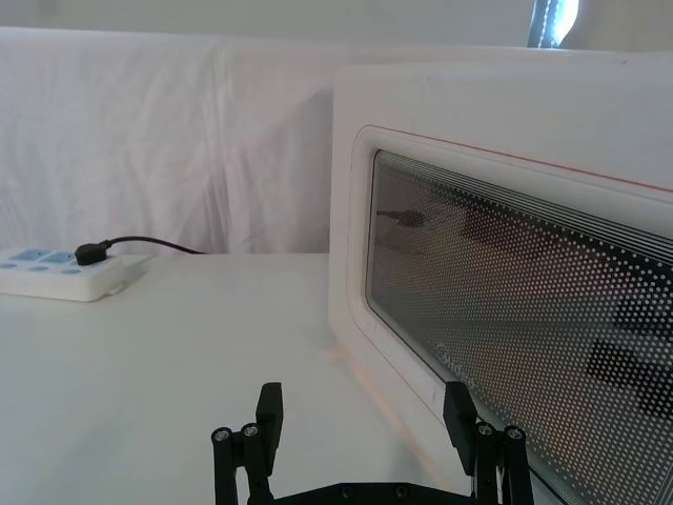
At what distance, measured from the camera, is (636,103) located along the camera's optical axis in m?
0.137

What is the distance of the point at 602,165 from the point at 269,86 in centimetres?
53.7

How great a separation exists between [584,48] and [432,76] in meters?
0.838

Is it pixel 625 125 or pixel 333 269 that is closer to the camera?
pixel 625 125

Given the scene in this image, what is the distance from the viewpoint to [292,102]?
614 millimetres

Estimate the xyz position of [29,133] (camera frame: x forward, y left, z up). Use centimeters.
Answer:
(59.9, 45.0, 17.3)

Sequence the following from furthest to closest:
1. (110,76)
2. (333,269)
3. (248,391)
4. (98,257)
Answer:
(110,76) > (98,257) > (333,269) > (248,391)

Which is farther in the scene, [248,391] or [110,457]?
[248,391]

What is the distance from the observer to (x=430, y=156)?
0.783 ft

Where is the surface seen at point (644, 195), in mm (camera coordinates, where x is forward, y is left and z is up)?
(139, -102, 19)

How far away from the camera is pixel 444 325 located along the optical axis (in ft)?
0.850

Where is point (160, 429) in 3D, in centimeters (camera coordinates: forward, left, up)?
(30.2, 13.1, -13.0)

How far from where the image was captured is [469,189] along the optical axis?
0.220m

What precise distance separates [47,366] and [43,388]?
32 mm

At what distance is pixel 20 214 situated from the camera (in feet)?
2.098

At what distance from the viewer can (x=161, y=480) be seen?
263 mm

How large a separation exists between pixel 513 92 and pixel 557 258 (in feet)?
0.245

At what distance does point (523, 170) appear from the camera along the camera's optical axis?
0.182 meters

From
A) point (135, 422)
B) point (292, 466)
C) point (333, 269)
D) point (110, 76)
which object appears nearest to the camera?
point (292, 466)

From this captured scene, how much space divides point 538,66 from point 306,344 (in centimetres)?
31.1

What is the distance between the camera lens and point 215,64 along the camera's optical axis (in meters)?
0.587

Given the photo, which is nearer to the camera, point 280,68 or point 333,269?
point 333,269

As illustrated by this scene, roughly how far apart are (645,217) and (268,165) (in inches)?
21.93
